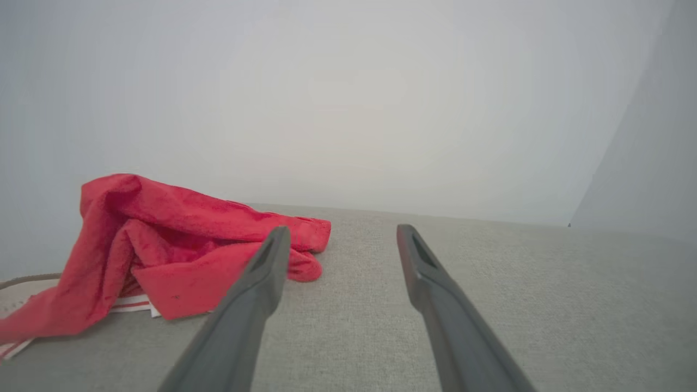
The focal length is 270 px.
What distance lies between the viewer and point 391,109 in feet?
1.86

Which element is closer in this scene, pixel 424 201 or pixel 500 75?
pixel 500 75

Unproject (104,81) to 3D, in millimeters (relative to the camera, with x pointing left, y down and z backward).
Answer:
(486, -213, -515)

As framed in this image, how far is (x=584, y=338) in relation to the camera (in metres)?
0.23

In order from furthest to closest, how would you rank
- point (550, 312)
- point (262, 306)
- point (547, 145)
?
point (547, 145)
point (550, 312)
point (262, 306)

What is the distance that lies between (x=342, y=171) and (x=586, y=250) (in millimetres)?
450

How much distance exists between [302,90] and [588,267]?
0.54 metres

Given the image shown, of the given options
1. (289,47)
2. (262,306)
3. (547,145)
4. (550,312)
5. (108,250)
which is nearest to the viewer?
(262,306)

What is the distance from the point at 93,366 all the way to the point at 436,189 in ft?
2.10

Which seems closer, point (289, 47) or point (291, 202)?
point (289, 47)

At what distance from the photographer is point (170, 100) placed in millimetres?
539

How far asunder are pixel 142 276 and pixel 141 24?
1.639 ft

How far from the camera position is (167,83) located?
1.715 ft

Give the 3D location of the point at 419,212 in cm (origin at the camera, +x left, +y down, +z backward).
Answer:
(-18.4, 6.3, -68.3)

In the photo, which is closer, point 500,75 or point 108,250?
point 108,250

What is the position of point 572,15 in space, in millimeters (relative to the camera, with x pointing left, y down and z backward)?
(-442, -338, -496)

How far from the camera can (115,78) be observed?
51.4 centimetres

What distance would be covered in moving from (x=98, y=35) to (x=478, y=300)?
2.464 feet

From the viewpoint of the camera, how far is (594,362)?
21.6 centimetres

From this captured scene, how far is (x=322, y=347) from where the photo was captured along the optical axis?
226mm

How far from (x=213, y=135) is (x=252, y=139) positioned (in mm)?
85

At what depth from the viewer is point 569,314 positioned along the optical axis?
0.840 ft

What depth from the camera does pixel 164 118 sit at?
1.824ft
